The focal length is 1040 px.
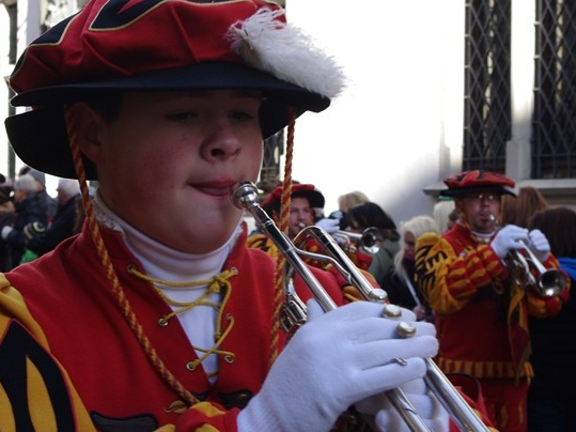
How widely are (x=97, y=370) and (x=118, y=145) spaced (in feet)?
1.33

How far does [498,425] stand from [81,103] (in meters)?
4.19

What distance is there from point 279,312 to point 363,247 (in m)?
3.96

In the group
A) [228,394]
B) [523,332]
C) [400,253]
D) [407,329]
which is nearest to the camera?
[407,329]

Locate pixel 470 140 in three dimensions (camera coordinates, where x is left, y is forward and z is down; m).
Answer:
(-1.52, 8.67, -0.63)

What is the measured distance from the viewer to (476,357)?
18.8 feet

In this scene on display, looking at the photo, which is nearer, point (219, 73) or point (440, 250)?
point (219, 73)

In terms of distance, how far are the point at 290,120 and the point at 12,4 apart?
1484 centimetres

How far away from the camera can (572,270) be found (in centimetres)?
591

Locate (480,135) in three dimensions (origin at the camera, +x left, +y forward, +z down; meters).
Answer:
(-1.58, 8.59, -0.66)

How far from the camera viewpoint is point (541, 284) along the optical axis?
5.32 metres

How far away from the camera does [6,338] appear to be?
171 centimetres

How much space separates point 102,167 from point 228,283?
33cm

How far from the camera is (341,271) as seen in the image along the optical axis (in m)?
1.83

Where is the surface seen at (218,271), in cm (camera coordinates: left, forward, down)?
(14, 204, 11)

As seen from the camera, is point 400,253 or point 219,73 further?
point 400,253

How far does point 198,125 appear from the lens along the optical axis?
185 centimetres

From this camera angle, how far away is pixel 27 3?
50.0ft

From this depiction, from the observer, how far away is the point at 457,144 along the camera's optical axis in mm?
8667

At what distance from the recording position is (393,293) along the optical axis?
7.13m

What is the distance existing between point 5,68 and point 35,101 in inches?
592

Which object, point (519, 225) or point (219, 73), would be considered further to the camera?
point (519, 225)

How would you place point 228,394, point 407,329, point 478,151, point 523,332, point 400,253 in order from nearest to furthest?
point 407,329 < point 228,394 < point 523,332 < point 400,253 < point 478,151
